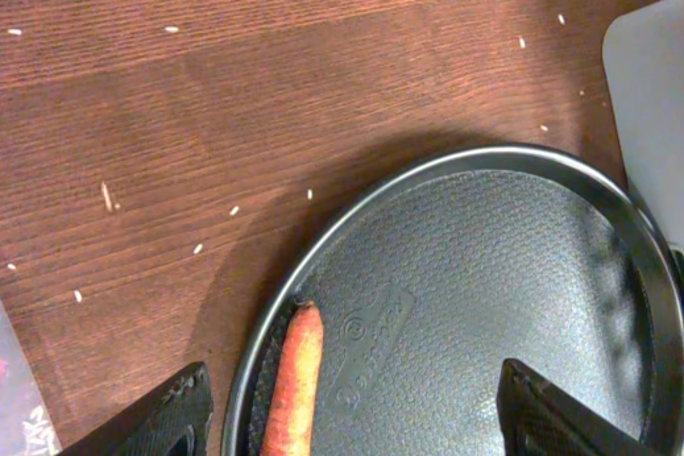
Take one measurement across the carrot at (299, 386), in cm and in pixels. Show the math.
True span ≈ 2.3 cm
Edges: (275, 384), (317, 389)
Span in pixels = sqrt((317 - 275)^2 + (389 - 384)^2) = 42 px
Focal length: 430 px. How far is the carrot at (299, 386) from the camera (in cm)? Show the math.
Depth = focal length * true span / span in pixels = 430 * 2.3 / 42 = 23.5 cm
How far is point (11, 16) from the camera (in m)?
0.198
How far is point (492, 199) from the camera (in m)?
0.289
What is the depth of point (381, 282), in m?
0.265
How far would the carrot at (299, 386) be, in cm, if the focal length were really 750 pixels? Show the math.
Depth = focal length * true span / span in pixels = 750 * 2.3 / 42 = 41.1 cm
